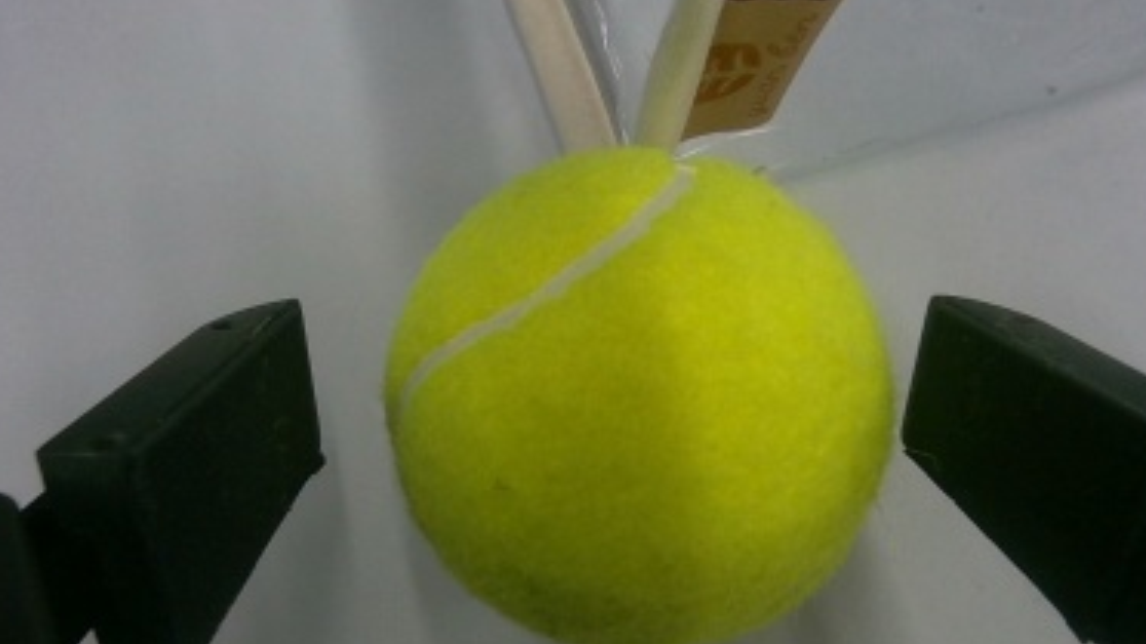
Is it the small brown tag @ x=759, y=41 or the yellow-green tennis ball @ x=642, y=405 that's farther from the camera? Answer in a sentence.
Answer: That's the small brown tag.
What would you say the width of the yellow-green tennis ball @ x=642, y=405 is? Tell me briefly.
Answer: Just about 5.2 cm.
